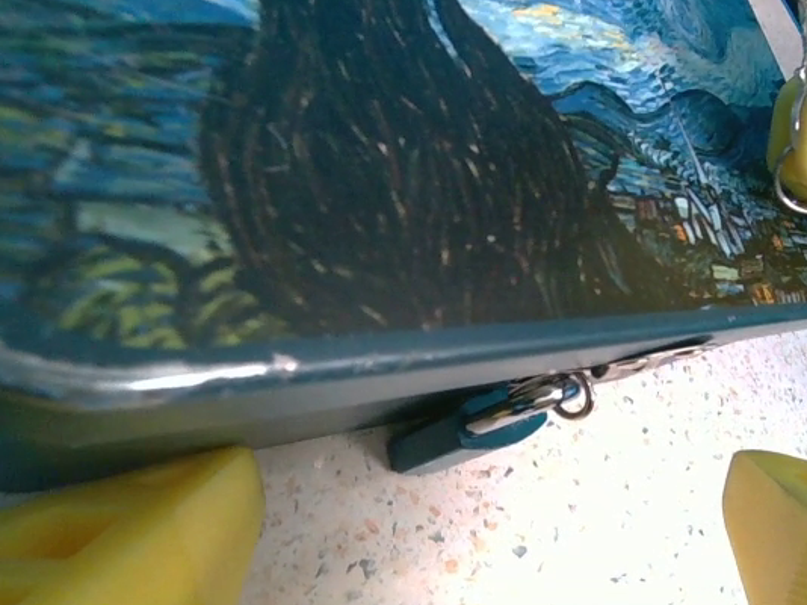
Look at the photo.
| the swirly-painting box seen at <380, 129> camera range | 6.3 cm. |
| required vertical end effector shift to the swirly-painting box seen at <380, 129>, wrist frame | 5.7 cm up. |
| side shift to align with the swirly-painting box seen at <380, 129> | 1.2 cm to the left. |
